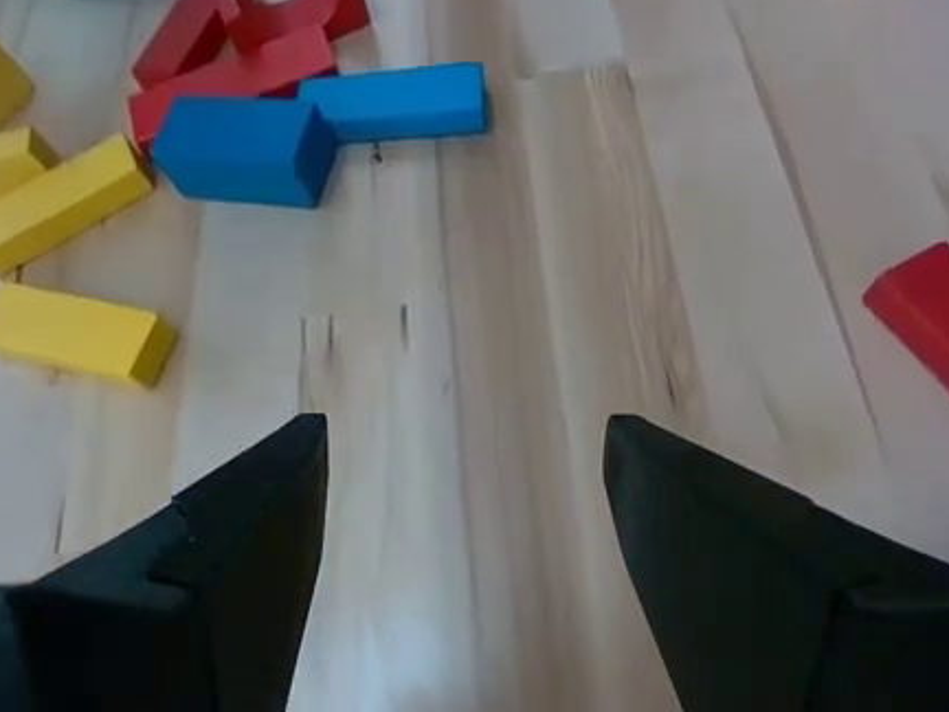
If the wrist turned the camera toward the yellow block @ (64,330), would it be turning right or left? left
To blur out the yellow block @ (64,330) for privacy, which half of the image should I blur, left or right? left
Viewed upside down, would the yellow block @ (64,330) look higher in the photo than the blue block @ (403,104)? yes
